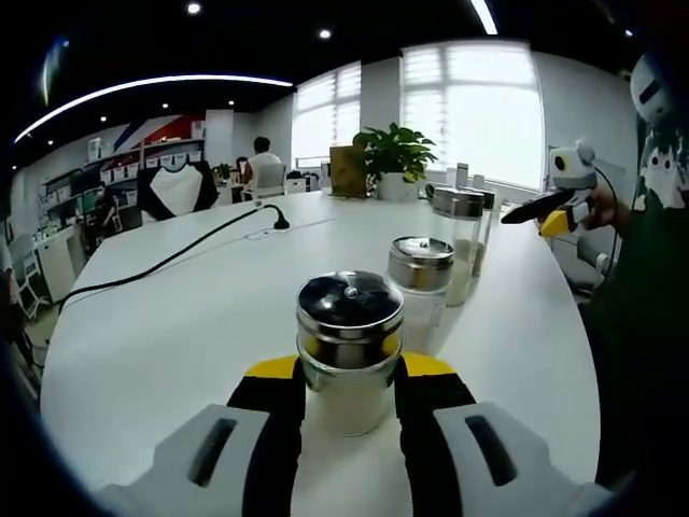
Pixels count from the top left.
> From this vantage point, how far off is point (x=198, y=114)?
329.3cm
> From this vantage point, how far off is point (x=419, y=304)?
13.3cm
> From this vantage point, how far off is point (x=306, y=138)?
365.8cm
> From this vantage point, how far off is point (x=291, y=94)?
356.2cm
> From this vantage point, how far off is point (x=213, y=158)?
382.4cm
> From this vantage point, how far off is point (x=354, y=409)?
8.8cm
